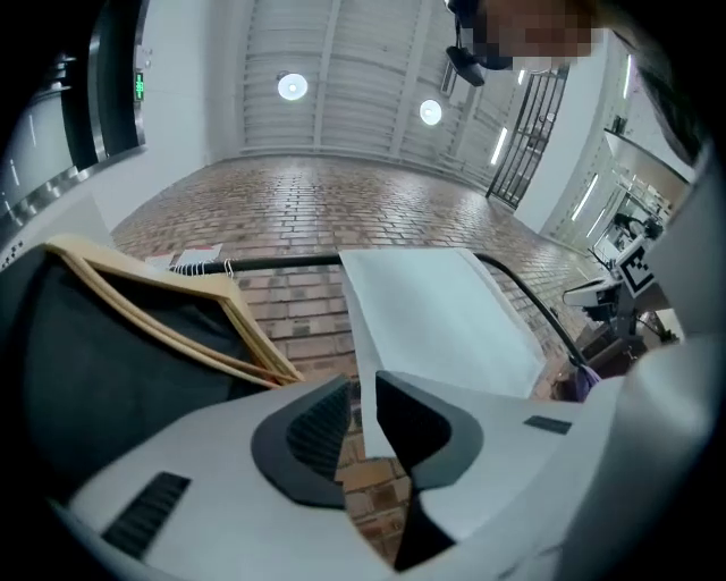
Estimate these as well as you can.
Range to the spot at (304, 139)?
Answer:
290.3 centimeters
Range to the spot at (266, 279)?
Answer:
53.0 centimeters
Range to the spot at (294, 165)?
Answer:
190.3 centimeters
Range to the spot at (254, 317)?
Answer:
43.0 centimeters
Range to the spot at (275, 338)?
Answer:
40.3 centimeters
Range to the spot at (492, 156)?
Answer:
370.0 centimeters
